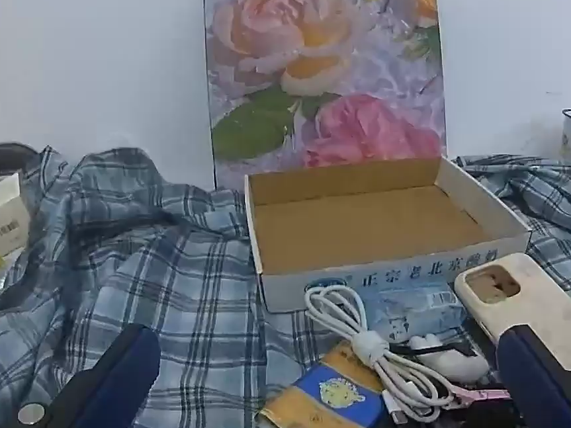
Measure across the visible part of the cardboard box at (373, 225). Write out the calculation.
Actual size ≈ 25.0 cm
Opposite edges: (252, 246), (504, 204)
Size in pixels = sqrt((504 - 252)^2 + (246 - 204)^2) = 255 px
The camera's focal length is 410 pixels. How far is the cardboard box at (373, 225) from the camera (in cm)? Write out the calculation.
Depth = focal length * actual size / size in pixels = 410 * 25.0 / 255 = 40.2 cm
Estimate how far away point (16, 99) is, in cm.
44.1
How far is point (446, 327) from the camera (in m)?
0.28
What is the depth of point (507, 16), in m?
0.52
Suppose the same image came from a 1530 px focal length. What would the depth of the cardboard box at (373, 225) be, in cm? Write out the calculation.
Depth = focal length * actual size / size in pixels = 1530 * 25.0 / 255 = 150.0 cm
